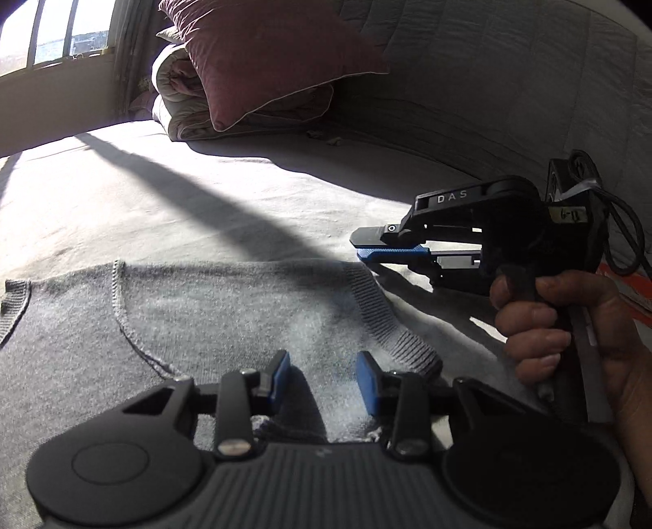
- Check whether the distance from the camera to the surface at 158,359 is below 300 millimeters. Yes or no?
- Yes.
- How far into the scene is the bed seen at 142,203, counting from the camera? Reply in plain English.
- From the lens, the bed seen at 142,203 is about 289 millimeters away.
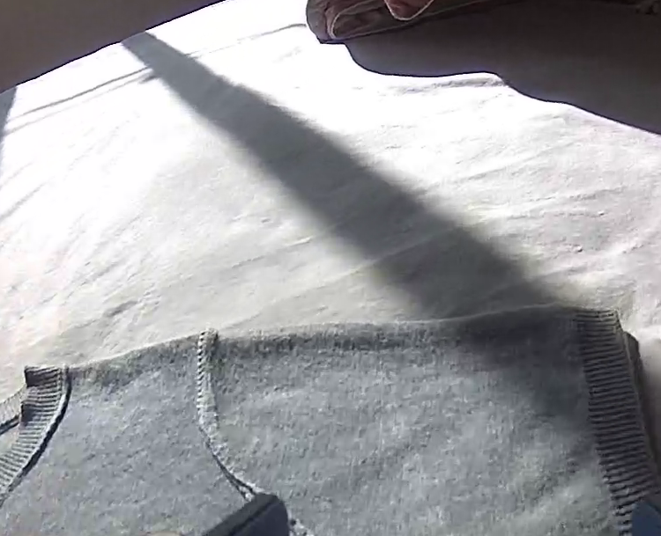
- Check whether the distance from the camera to the grey knitted short-sleeved sweater seen at 411,451 is below 300 millimeters. Yes or no?
- Yes.
- How far into the scene is the surface at 456,155, counting from the camera? Reply in plain English.
- From the lens, the surface at 456,155 is about 421 millimeters away.
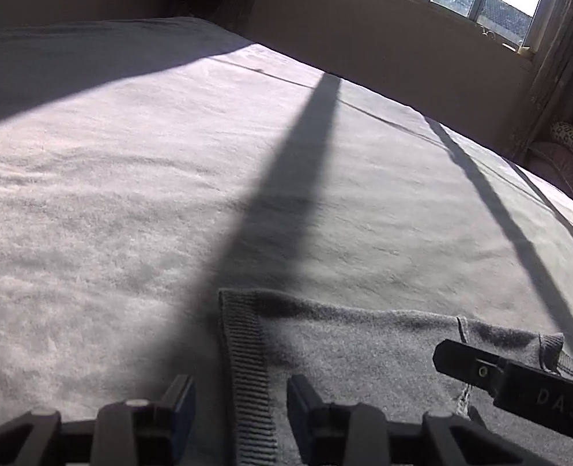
- Check whether the distance from the camera to the surface at 180,170 is below 200 millimeters. Yes or no?
- No.
- How far into the scene is the pale sheet seen at 42,222, counting from the camera? Reply in plain English.
- From the lens, the pale sheet seen at 42,222 is about 236 millimeters away.
